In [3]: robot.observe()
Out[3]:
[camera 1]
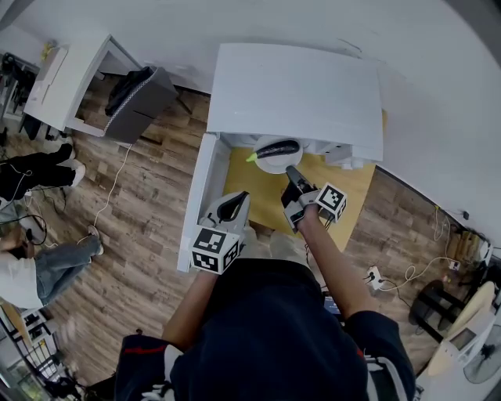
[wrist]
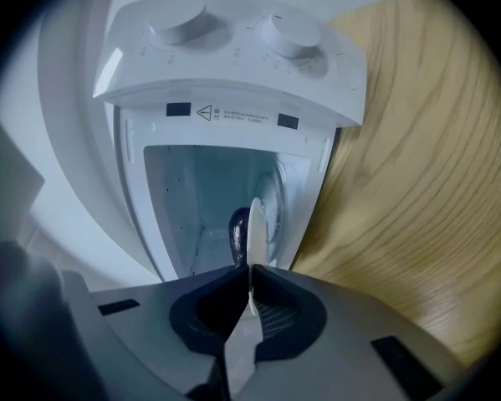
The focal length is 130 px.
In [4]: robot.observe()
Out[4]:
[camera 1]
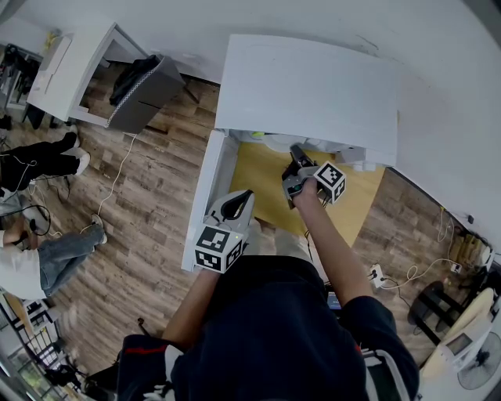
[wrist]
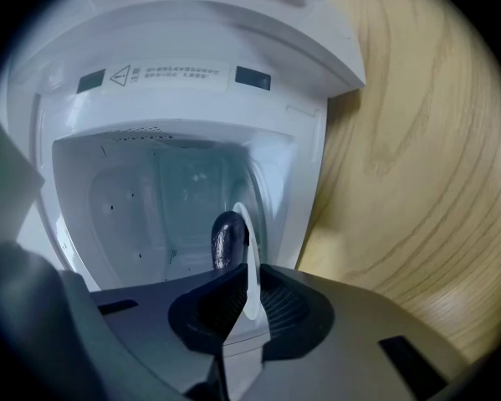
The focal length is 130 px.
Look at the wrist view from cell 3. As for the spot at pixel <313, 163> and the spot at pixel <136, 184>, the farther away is the spot at pixel <313, 163>.
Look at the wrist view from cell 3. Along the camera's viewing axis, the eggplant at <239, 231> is 136mm out.
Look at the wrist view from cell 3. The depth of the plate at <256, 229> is 123mm.
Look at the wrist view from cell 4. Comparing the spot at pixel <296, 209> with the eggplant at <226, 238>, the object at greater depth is the eggplant at <226, 238>.
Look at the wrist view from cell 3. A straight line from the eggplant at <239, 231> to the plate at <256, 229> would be 24mm long.
